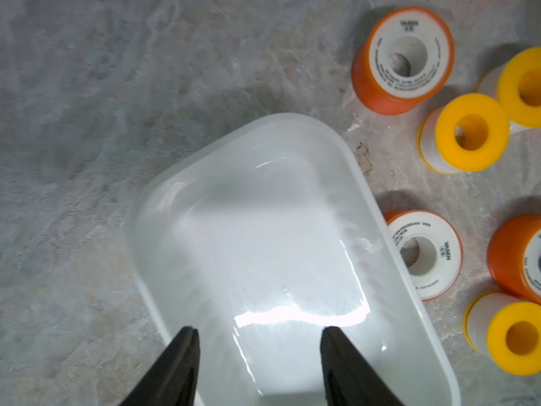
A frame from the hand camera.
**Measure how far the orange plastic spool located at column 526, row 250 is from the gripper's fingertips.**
23 cm

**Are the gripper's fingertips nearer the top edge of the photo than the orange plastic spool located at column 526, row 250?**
no

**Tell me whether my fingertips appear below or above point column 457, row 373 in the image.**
above

